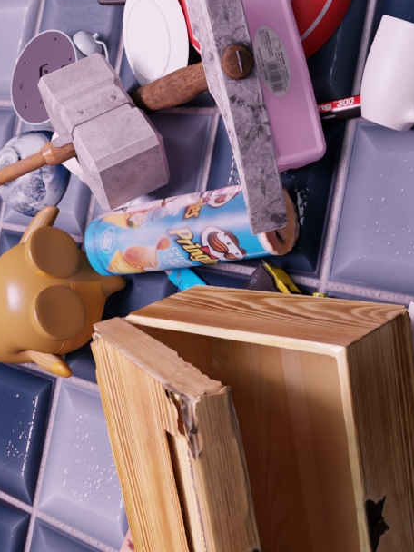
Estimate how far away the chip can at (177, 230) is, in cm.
86.9
